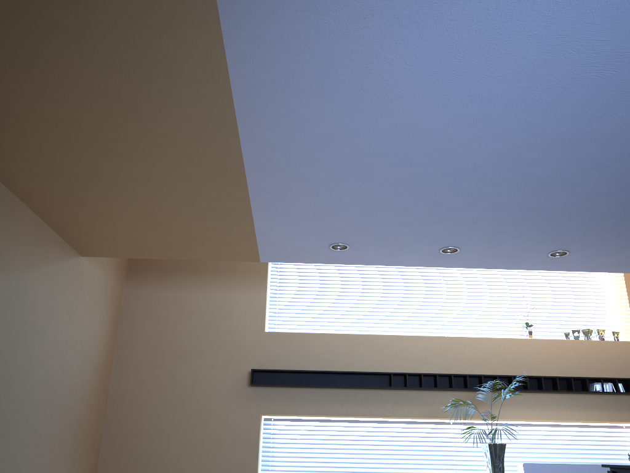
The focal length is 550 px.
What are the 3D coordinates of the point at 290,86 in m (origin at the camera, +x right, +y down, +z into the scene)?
(-0.15, -1.00, 3.32)

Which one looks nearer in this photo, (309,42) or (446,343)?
(309,42)

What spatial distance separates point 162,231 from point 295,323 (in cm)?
325

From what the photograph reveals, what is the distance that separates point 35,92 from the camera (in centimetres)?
343

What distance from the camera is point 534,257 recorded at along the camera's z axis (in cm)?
614

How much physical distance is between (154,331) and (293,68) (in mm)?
5576

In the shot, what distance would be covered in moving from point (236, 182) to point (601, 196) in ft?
10.2

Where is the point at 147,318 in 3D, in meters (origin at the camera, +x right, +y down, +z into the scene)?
(-2.42, 0.97, 7.86)

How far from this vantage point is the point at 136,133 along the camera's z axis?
385 cm

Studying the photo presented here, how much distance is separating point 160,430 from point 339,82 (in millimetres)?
5773

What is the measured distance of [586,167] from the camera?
419 centimetres

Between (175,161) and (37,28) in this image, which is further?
(175,161)

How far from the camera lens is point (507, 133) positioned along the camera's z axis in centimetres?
376

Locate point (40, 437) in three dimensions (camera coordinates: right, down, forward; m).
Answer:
(-2.76, 1.88, 5.50)

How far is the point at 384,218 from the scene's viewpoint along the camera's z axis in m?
5.18

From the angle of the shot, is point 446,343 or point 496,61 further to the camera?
point 446,343

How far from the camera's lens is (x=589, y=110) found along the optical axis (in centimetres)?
350

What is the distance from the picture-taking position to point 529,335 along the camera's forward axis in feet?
26.3

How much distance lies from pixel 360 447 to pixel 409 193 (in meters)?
4.49

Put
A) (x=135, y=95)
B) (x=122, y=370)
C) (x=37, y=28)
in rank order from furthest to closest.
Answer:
(x=122, y=370) → (x=135, y=95) → (x=37, y=28)

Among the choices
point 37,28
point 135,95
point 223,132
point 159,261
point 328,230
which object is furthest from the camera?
point 159,261

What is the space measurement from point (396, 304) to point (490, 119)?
16.8 ft

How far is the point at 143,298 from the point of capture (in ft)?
26.1
